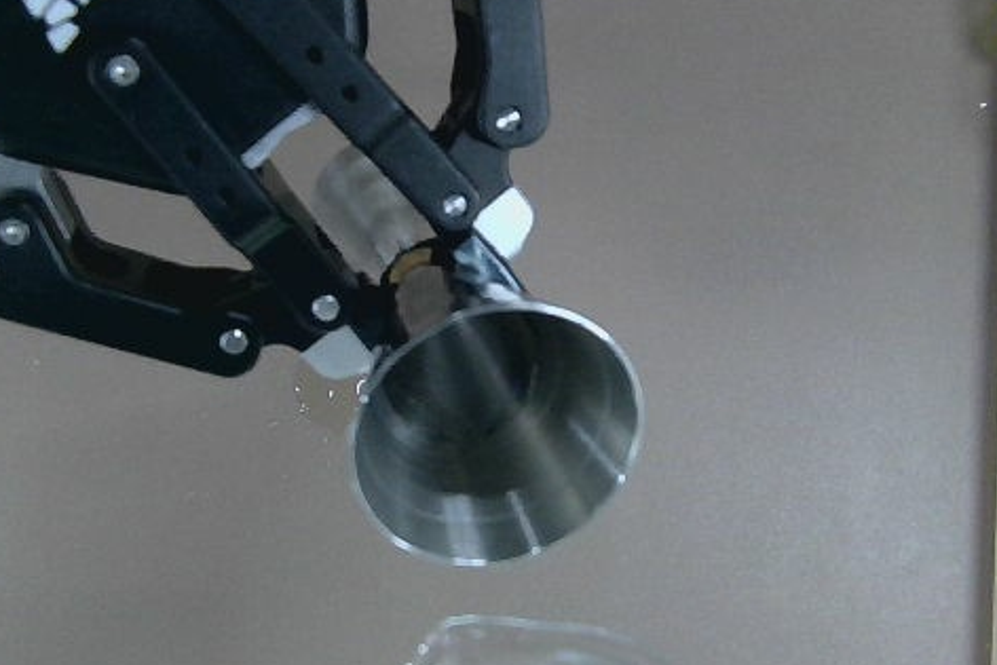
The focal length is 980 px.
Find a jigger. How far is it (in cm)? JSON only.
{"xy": [499, 421], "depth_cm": 18.1}
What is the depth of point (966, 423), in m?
0.43
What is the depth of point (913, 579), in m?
0.43
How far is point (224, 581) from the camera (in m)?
0.39
